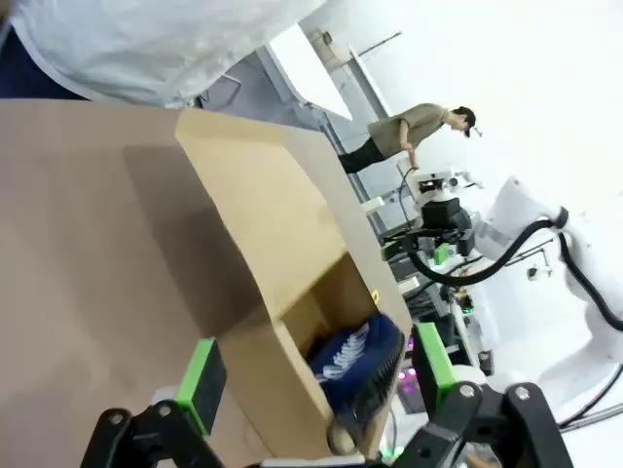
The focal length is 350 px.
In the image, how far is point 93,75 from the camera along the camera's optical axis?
1.115 ft

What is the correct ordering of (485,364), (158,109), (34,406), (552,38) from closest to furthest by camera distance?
(34,406), (158,109), (485,364), (552,38)

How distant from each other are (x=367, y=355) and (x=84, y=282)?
28.2 centimetres

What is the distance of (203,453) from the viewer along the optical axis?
3.16 inches

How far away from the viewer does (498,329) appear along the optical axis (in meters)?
2.297

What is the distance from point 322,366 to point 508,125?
12.734 ft

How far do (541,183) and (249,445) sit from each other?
404.0 centimetres

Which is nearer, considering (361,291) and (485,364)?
(361,291)

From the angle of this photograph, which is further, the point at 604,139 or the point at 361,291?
the point at 604,139

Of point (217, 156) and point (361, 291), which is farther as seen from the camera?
point (361, 291)

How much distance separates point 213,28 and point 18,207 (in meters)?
0.290

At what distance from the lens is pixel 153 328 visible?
0.272 metres

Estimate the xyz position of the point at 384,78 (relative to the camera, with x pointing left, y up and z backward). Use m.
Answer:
(-0.827, 1.842, -3.697)

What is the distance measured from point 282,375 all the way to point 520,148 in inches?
155.65

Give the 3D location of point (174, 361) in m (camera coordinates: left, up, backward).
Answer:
(0.119, -0.105, -0.276)

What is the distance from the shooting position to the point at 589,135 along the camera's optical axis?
2.904m

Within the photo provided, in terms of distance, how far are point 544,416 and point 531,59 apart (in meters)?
4.255

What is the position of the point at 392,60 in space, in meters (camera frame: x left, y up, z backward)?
(-0.926, 2.040, -3.608)

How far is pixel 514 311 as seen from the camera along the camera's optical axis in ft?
7.507

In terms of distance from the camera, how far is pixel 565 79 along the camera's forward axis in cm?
287.1

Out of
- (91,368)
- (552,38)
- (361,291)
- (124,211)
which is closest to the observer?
(91,368)

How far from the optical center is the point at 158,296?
29.0 cm

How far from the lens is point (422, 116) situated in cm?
236.4
